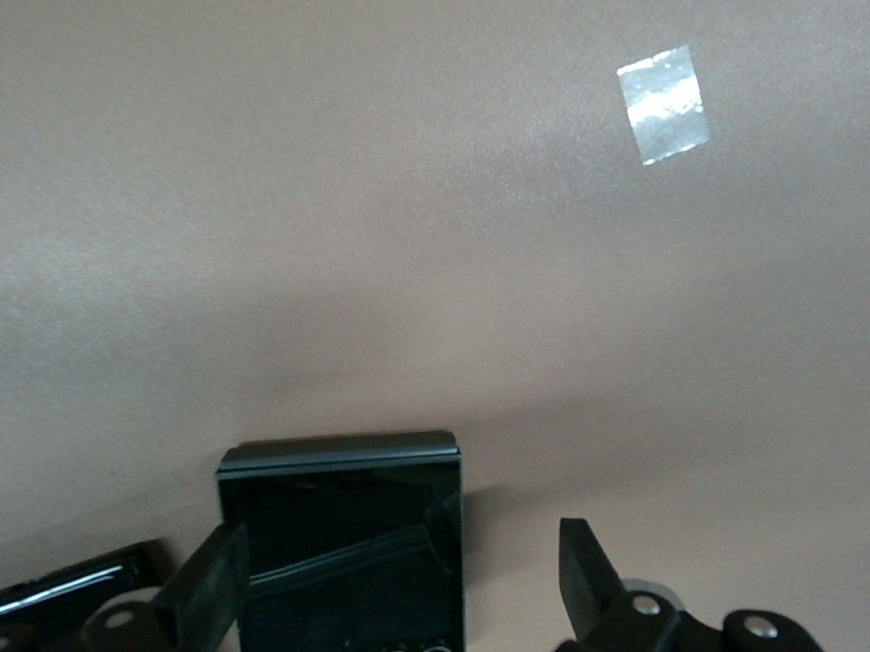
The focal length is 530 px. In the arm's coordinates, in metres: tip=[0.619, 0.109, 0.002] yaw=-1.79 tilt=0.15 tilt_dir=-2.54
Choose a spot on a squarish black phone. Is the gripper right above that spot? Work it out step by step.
Squarish black phone: pixel (343, 537)
Where the gripper would land: (406, 530)
Gap right in the picture ≈ -0.019 m
Gap up in the picture ≈ 0.001 m
Picture right, in the arm's axes = (cos(yaw), sin(yaw)) = (cos(-1.79), sin(-1.79)) = (-0.217, -0.976)
Picture up, in the arm's axes = (-sin(yaw), cos(yaw)) = (0.976, -0.217)
Move = gap right · picture right + gap up · picture up = -0.019 · (-0.217, -0.976) + 0.001 · (0.976, -0.217) = (0.005, 0.018) m
Target = tip + move = (0.619, 0.109) + (0.005, 0.018) = (0.624, 0.127) m
Length of the move = √(0.005² + 0.018²) = 0.019 m
Lined up (within 0.02 m)? 0.019 < 0.02, so yes
